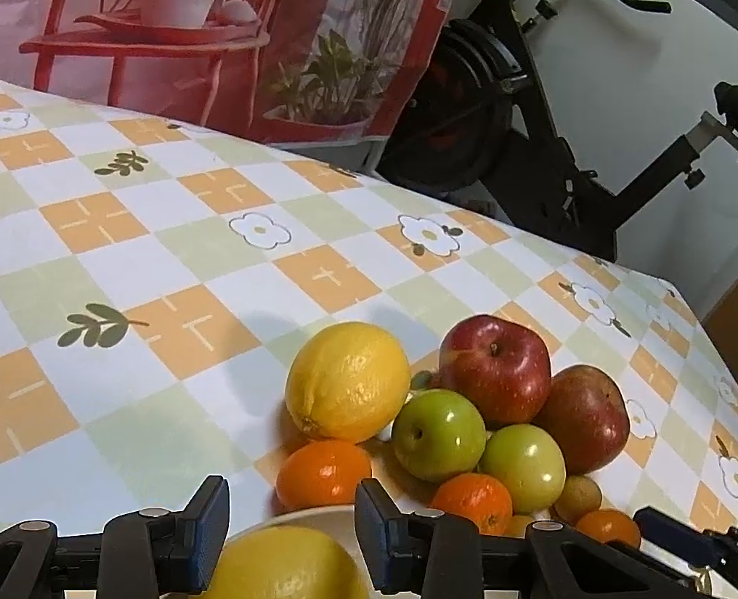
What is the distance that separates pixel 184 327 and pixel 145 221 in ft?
0.32

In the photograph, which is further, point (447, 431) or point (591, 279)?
point (591, 279)

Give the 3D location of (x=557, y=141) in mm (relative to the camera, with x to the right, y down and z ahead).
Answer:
(422, -352, 1119)

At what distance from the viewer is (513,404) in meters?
0.27

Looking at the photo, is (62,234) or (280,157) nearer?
(62,234)

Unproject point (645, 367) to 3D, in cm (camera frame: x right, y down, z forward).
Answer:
(25.8, 5.5, 45.5)

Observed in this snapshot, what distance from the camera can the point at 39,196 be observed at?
1.022ft

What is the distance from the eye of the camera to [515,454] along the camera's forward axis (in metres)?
0.25

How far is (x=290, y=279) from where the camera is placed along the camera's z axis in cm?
34.2

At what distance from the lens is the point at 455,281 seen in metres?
0.42

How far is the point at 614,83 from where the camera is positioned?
1.32m

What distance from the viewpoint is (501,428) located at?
0.919ft

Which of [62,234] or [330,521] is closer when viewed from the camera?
[330,521]

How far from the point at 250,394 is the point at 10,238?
177mm

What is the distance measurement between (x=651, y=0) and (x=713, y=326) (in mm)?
933

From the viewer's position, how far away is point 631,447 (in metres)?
0.36

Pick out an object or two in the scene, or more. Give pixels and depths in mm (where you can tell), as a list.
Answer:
- cream bowl [311,518]
- lemon [278,587]: 134 mm
- mandarin [324,471]: 212 mm
- green apple [439,433]: 245 mm
- checked tablecloth [45,278]: 263 mm

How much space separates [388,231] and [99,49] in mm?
578
